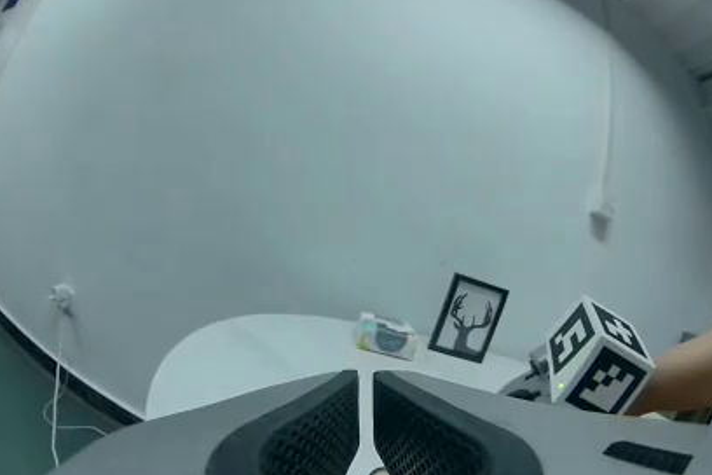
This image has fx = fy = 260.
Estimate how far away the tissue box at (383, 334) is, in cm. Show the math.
Real size ≈ 12.7 cm
Edges: (356, 328), (416, 343)
Size in the image = √((416 − 356)² + (343 − 328)²) = 62 px
Depth = focal length × real size ÷ size in the image = 260 × 12.7 ÷ 62 = 53.3 cm
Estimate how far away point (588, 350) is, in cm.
15.3
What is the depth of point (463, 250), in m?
0.724
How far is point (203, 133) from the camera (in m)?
0.671
